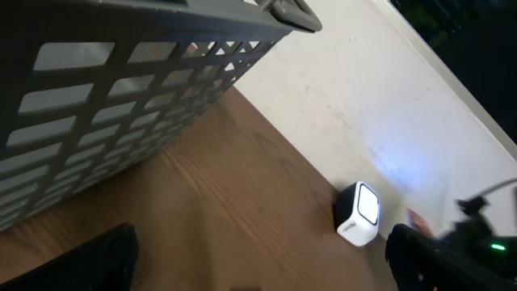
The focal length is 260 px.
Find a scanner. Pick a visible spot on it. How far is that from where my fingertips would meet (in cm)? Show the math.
Where the fingertips would meet: at (257, 238), depth: about 9.5 cm
Scanner: at (358, 214), depth: about 55.7 cm
Ahead = object depth - fingertip depth = 55.7 - 9.5 = 46.2 cm
Right of the fingertips: about 21.0 cm
Down from the fingertips: about 11.2 cm
Distance = sqrt(ahead^2 + right^2 + down^2) = sqrt(46.2^2 + 21.0^2 + 11.2^2) = 52.0 cm
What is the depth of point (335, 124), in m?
0.64
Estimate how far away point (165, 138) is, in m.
0.29
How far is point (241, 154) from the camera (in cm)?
51.3
